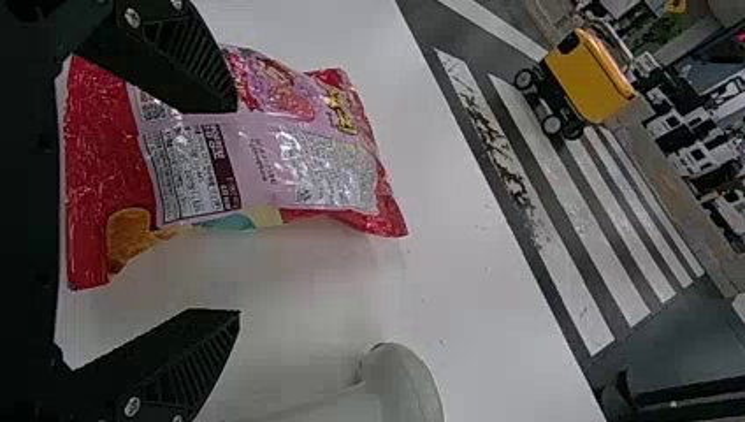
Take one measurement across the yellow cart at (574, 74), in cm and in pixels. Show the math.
Physical size ≈ 74.6 cm
Opposite edges: (557, 48), (604, 119)
Size in pixels = √((604 - 557)² + (119 - 48)²) = 85 px
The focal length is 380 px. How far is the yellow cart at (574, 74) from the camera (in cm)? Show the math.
Distance from the camera = focal length · physical size / size in pixels = 380 · 74.6 / 85 = 333.5 cm
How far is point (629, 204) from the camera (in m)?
4.08
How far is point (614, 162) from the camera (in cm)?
459.8
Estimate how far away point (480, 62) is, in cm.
333.2
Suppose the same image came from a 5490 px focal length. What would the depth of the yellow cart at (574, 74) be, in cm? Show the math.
Distance from the camera = focal length · physical size / size in pixels = 5490 · 74.6 / 85 = 4818.3 cm
